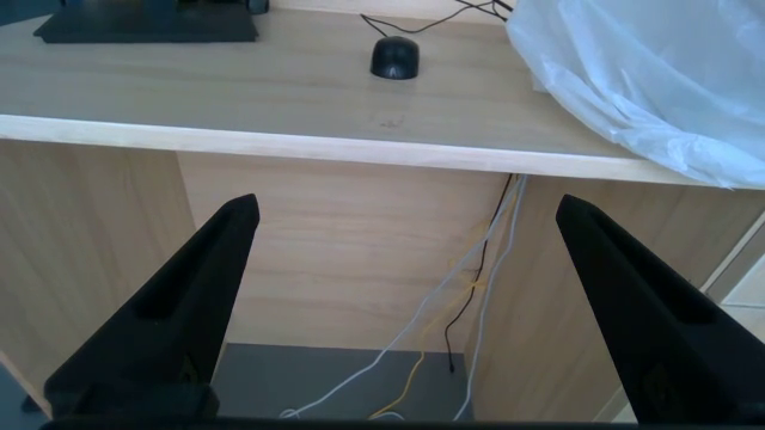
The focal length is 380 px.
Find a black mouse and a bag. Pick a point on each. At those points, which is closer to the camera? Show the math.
Black mouse: at (397, 49), depth: about 37.8 cm
Bag: at (649, 65), depth: about 26.8 cm
Compare the depths: 26.8 < 37.8
Closer to the camera: bag
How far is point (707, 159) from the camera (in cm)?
25.1
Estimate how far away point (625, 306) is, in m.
0.09
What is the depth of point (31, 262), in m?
0.43
